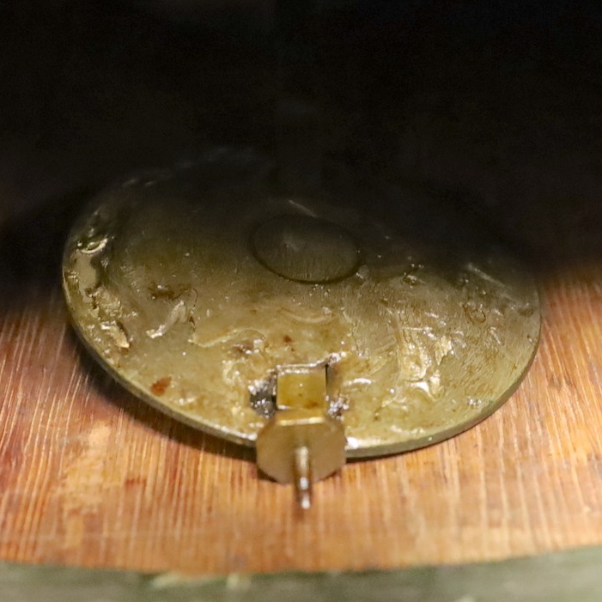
How far is the surface at <489, 477> to the brass disc at <300, 300>? (Unit: centimeters) Format: JSON
Answer: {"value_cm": 6.2}
What's the z-distance of the surface at <489, 477> from the camera? (Unit: centimeters) Format: JSON
Answer: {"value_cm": 36.7}
Can you measure the surface at <1, 375> to the surface at <461, 408>? (Unit: centimeters) Format: JSON
Answer: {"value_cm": 10.5}
Which object has the greater depth, the surface at <464, 130> or the surface at <461, 408>? Format: JSON
Answer: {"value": "surface at <464, 130>"}
How far does the camera sit from the brass disc at <300, 300>? (Unit: centimeters) Format: JSON
Answer: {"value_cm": 39.6}
Give me the depth of the surface at <1, 375>. (Unit: centimeters) Format: JSON
Answer: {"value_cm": 39.0}
